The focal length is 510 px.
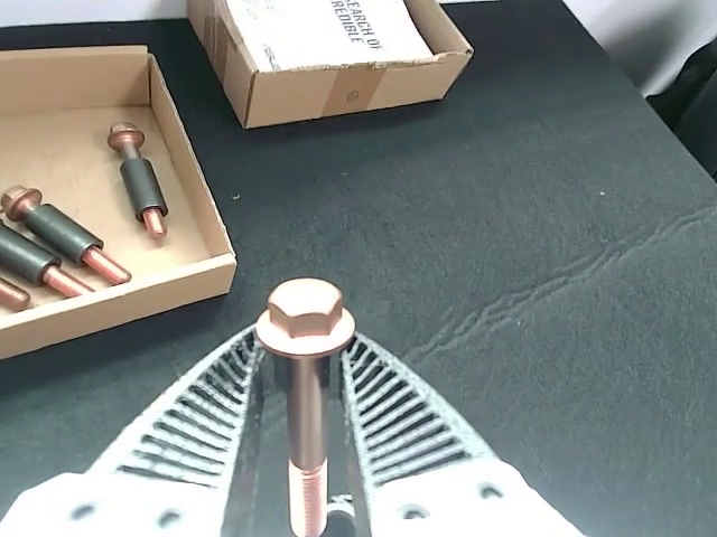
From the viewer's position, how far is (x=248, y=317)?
28.5 cm

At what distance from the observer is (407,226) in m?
0.357

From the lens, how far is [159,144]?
31.8 centimetres

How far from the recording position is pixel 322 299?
0.390 feet

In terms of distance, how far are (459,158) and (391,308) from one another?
0.156 metres

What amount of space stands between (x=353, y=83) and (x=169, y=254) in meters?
0.180

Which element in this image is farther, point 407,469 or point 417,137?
point 417,137

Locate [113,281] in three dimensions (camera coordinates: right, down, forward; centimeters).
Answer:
(-12.2, 1.1, 26.7)

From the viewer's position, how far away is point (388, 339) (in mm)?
308

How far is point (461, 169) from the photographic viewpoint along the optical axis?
0.403 metres

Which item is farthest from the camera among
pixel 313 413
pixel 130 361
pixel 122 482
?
pixel 130 361

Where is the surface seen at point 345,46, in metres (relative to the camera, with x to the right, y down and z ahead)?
(-0.002, -0.159, 0.378)

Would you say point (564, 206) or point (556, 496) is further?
point (564, 206)

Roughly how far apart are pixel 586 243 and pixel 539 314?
0.093 metres

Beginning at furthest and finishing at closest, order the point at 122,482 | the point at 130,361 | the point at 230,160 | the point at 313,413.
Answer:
the point at 230,160 → the point at 130,361 → the point at 313,413 → the point at 122,482

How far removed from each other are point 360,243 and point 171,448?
0.257m

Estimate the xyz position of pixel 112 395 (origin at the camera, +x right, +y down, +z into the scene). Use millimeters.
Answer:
(-113, 64, 244)

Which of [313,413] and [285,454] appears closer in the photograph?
[313,413]

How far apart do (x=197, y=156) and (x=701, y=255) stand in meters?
0.430

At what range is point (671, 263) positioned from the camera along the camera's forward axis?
431 mm

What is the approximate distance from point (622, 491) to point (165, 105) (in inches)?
14.11

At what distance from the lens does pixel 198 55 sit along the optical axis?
37.1cm

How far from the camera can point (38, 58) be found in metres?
0.274
